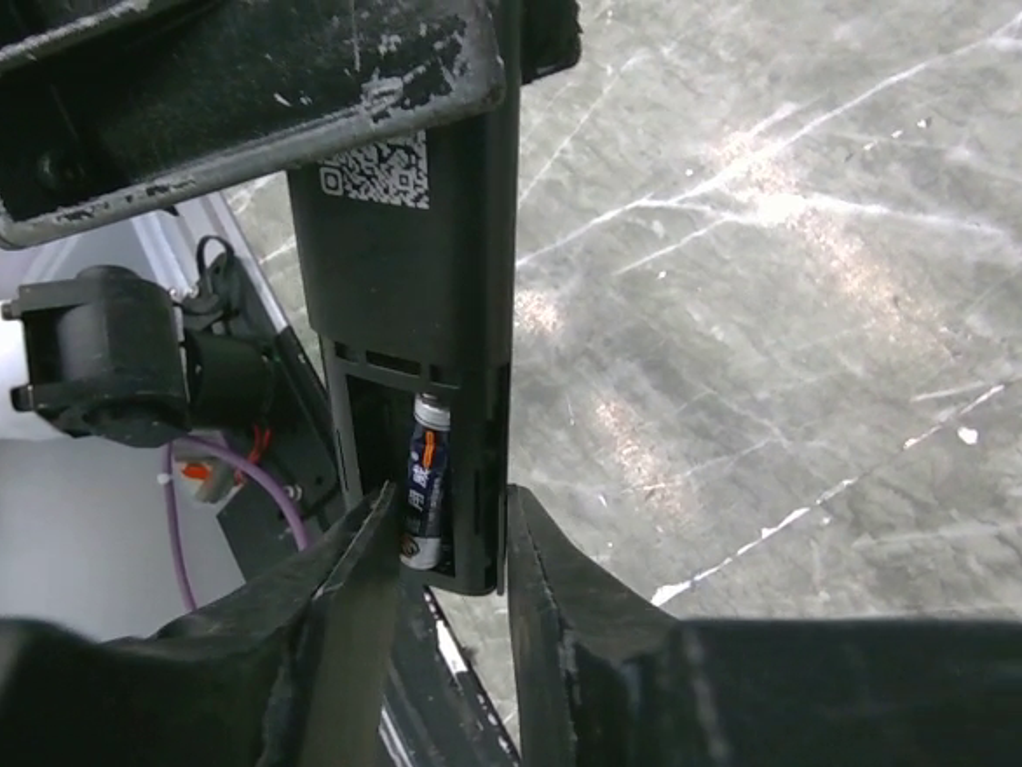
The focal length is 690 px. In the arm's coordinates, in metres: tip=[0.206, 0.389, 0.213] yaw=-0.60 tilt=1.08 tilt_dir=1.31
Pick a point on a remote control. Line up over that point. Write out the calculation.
Remote control: at (412, 260)
Going straight down, the gripper lands at: (452, 499)
Error right in the image ≈ 0.022 m (as if seen from straight overhead; perspective puts the point's pixel left of the landing spot)
Error up in the image ≈ 0.037 m
Image right, in the arm's axes = (cos(yaw), sin(yaw)) = (cos(-0.60), sin(-0.60)) = (0.825, -0.565)
Image up, in the arm's axes = (-sin(yaw), cos(yaw)) = (0.565, 0.825)
Move = error right × image right + error up × image up = 0.022 × (0.825, -0.565) + 0.037 × (0.565, 0.825) = (0.039, 0.018) m
Goal = tip + move = (0.206, 0.389) + (0.039, 0.018) = (0.245, 0.407) m
Distance to move = √(0.039² + 0.018²) = 0.043 m
Lined up before moving (within 0.02 m)? 0.043 ≥ 0.02, so no
